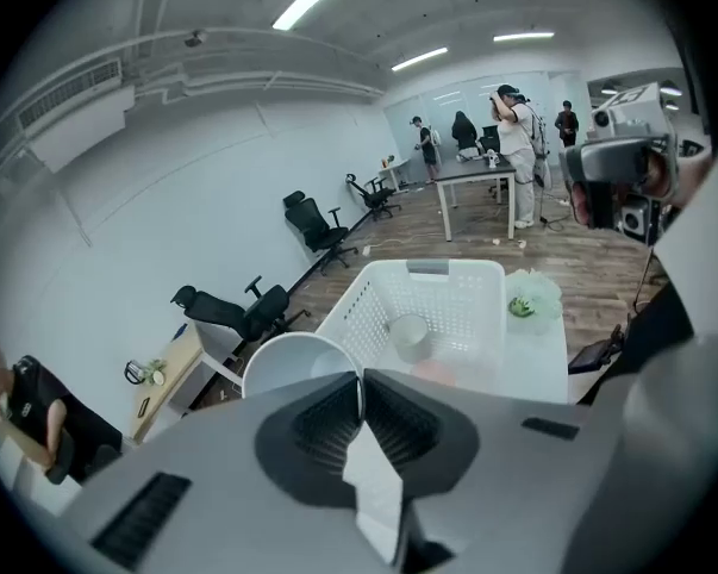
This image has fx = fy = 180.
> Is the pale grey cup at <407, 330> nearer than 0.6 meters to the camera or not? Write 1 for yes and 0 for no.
1
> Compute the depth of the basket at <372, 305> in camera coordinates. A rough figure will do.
0.4 meters.
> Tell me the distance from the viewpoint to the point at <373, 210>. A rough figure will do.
3.9 meters.
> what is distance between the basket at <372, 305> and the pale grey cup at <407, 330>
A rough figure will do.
0.1 meters.
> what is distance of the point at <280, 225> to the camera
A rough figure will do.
2.3 meters.
